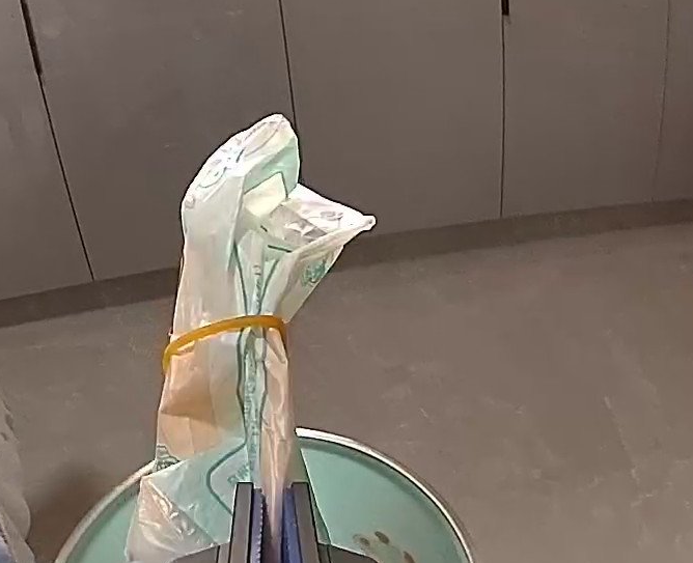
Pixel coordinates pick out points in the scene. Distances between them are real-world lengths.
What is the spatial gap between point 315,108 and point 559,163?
1.721 feet

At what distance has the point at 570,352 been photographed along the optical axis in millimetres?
1057

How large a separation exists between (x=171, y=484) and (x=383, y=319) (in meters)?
1.038

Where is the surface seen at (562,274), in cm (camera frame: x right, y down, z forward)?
(44.4, -2.1, 126.5)

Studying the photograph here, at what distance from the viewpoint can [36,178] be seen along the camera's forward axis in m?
1.059

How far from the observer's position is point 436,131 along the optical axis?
3.902ft

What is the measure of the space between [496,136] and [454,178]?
12.0 cm

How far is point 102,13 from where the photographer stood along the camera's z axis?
0.949 m

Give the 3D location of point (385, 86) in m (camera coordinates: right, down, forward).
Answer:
(0.076, -0.353, 1.126)

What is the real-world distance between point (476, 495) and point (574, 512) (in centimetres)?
13.6

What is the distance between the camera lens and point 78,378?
106.0 cm

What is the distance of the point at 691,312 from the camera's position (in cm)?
113.7

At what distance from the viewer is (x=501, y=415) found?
3.085ft

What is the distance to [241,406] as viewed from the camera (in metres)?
0.134

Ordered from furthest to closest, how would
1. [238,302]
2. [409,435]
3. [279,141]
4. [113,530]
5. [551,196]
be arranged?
1. [551,196]
2. [409,435]
3. [113,530]
4. [279,141]
5. [238,302]

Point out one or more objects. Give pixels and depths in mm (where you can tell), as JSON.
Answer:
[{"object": "green lid", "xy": [406, 525], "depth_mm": 336}, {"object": "clear plastic bag", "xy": [249, 285]}]

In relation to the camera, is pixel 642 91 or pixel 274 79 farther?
pixel 642 91

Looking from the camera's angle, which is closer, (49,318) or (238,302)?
(238,302)
